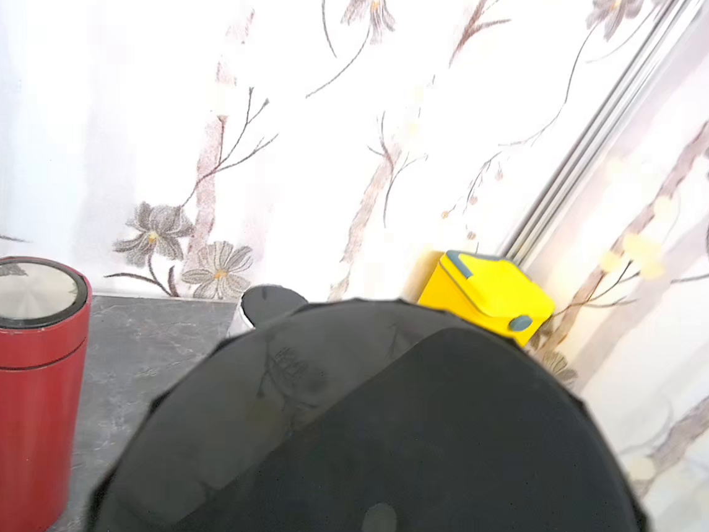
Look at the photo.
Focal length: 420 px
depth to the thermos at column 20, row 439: 271 mm
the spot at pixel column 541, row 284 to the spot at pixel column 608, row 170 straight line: 244 mm
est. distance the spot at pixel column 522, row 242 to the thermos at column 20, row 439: 861 mm
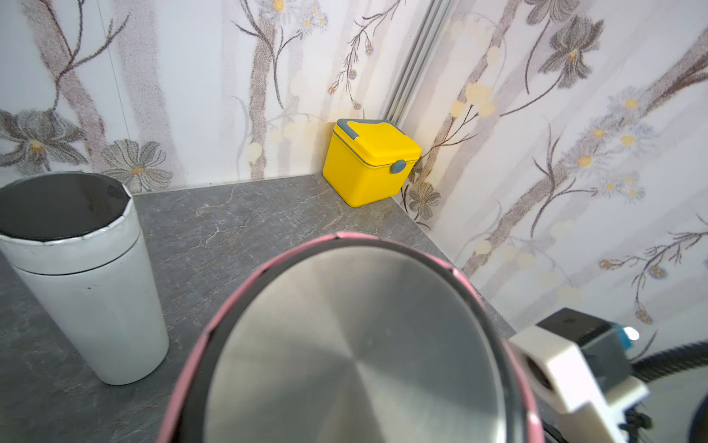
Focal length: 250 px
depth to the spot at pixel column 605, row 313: 501 mm
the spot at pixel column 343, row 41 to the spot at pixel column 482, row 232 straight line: 537 mm
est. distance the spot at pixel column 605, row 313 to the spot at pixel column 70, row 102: 973 mm
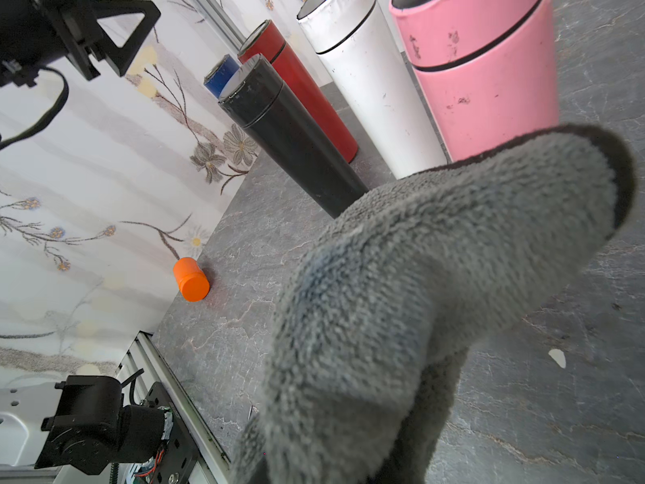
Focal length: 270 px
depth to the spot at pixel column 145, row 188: 644 mm
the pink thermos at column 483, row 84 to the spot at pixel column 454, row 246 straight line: 117 mm
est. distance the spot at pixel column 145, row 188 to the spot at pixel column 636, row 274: 799 mm
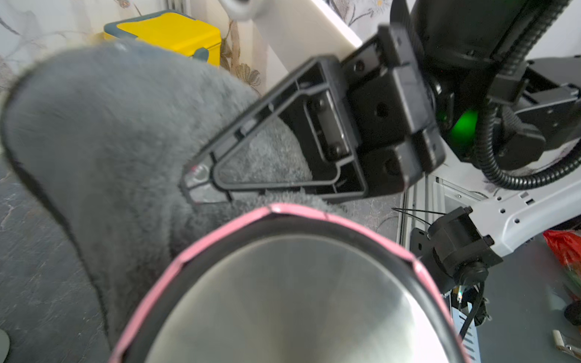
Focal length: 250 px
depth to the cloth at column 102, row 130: 83 mm
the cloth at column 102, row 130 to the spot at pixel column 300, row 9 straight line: 101 mm
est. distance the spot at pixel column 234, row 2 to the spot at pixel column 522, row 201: 390 mm
